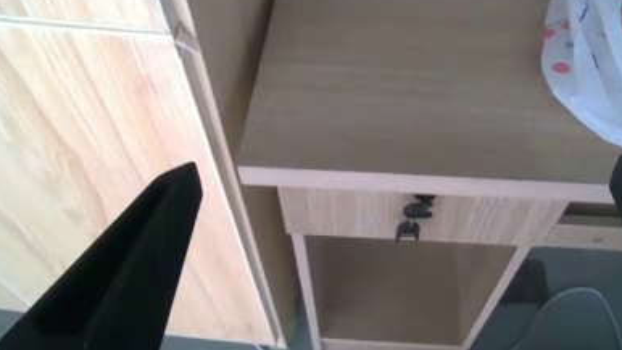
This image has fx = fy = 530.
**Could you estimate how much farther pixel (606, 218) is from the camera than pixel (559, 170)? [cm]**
8.2 cm.

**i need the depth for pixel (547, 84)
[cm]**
51.7 cm.

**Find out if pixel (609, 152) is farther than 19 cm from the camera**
Yes.

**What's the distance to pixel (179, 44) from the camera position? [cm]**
42.2 cm.

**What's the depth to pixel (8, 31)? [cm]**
43.6 cm.

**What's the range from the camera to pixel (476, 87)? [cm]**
51.7 cm.

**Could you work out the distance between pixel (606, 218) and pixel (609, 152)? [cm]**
10.4 cm.

